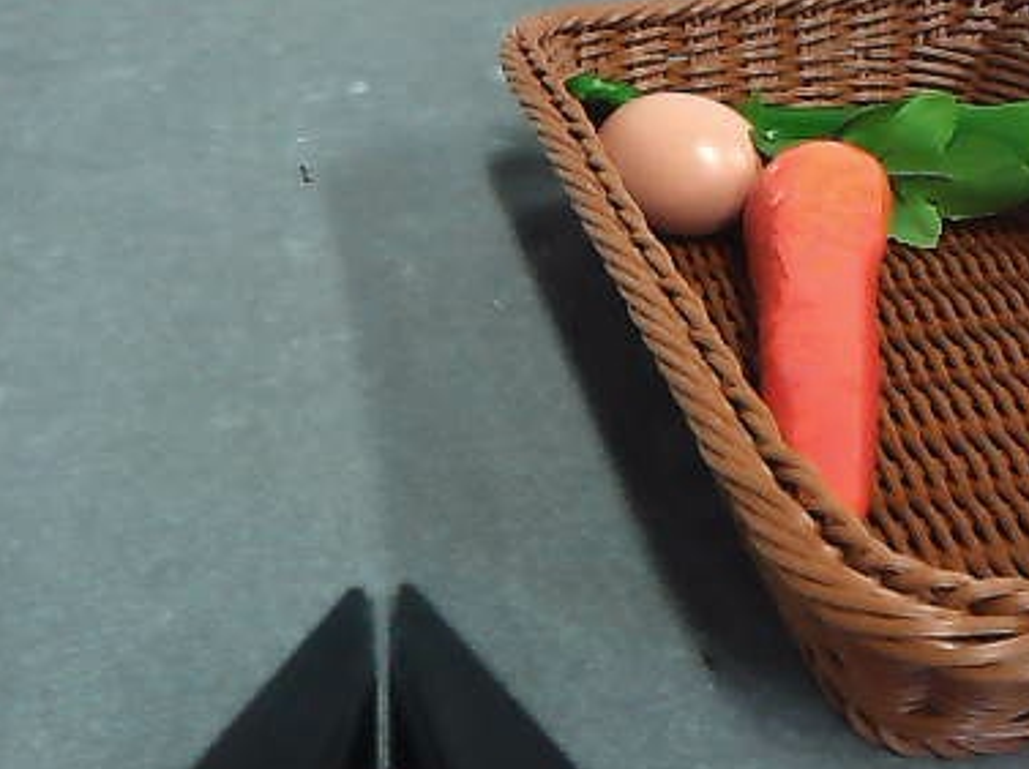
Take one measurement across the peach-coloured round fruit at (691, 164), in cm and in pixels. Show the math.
Real size ≈ 4.9 cm
Edges: (652, 94), (725, 225)
Apparent size = √((725 − 652)² + (225 − 94)²) = 150 px
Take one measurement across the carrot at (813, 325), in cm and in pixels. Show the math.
Real size ≈ 2.8 cm
Edges: (759, 322), (876, 329)
Apparent size = √((876 − 759)² + (329 − 322)²) = 117 px
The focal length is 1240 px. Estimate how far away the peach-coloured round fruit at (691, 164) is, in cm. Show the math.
Distance = focal length × real size / apparent size = 1240 × 4.9 / 150 = 40.5 cm
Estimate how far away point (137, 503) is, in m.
0.32
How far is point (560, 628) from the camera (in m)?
0.28
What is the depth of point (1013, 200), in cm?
37.4
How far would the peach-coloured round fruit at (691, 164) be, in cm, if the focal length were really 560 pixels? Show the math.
Distance = focal length × real size / apparent size = 560 × 4.9 / 150 = 18.3 cm
